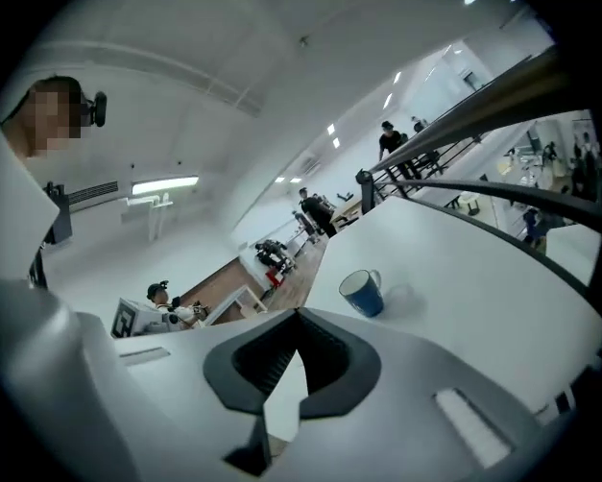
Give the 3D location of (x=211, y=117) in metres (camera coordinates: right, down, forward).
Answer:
(-1.585, -2.191, 1.842)

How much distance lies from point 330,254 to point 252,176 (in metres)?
3.100

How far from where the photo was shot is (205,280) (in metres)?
2.967

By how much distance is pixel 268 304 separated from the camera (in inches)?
130.49

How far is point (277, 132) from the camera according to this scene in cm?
258.0

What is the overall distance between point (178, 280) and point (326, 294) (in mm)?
3428

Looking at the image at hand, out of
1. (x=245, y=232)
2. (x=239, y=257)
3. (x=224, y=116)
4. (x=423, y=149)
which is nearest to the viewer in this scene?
(x=423, y=149)

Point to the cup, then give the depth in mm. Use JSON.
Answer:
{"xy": [362, 291], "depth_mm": 263}

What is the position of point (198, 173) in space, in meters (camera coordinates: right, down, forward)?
(-2.350, -1.546, 2.714)

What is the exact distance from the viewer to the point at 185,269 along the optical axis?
2738 mm

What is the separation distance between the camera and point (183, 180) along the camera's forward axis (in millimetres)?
2018

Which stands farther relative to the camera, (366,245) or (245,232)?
(245,232)

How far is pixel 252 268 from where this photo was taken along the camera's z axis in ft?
13.585

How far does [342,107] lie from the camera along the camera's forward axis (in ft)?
6.763

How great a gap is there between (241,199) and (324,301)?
3.655 m

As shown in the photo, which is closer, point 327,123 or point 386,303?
point 386,303

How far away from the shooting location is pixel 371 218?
896mm

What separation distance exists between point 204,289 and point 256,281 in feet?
4.996
